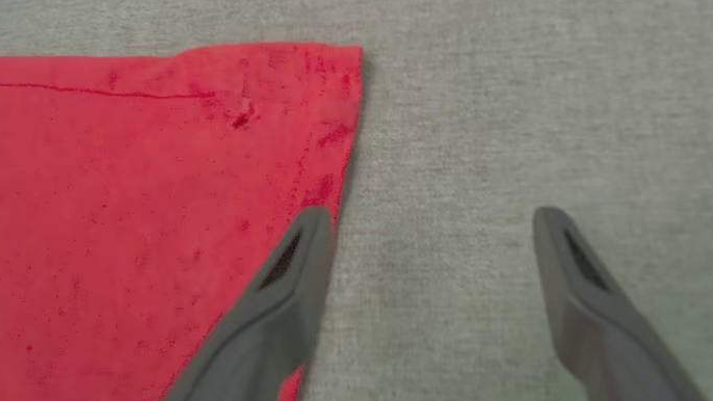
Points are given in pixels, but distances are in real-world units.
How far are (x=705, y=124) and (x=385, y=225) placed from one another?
0.092 meters

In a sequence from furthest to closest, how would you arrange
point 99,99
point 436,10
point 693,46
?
point 99,99 > point 436,10 > point 693,46

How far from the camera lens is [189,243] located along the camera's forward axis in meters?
0.153

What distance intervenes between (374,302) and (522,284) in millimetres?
39

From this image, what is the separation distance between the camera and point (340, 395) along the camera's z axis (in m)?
0.130

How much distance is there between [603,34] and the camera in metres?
0.143

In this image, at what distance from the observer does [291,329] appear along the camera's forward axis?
83 mm

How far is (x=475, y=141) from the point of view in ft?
0.465

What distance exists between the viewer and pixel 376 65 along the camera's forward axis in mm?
159

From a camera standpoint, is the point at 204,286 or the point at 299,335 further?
the point at 204,286

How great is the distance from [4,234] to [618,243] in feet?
0.602

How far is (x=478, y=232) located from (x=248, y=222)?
6.5cm

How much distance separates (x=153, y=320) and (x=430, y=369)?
0.078 metres

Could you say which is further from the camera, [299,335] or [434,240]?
[434,240]

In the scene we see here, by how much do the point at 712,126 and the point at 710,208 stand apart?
0.93 inches

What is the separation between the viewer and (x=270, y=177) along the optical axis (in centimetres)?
15.2

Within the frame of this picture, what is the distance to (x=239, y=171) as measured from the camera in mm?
156

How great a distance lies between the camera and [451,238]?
0.135 m

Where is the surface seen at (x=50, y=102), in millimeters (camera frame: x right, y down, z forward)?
(-105, -34, 188)

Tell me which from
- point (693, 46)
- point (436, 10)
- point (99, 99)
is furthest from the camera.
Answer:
point (99, 99)

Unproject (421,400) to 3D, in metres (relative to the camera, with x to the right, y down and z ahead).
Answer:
(0.016, 0.049, 0.125)

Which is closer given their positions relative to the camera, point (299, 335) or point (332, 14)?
point (299, 335)

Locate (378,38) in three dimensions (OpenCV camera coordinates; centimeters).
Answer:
(0.7, -5.2, 16.3)
